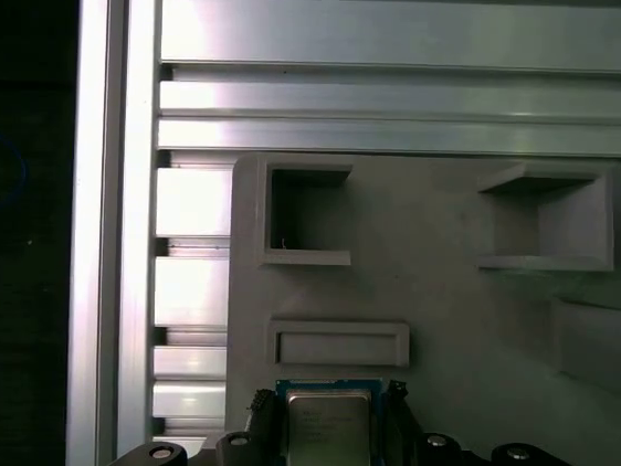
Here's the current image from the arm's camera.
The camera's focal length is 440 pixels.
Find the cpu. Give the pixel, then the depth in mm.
328,435, 149 mm

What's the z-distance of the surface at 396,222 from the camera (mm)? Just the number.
193

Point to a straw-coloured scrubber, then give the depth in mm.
not in the image

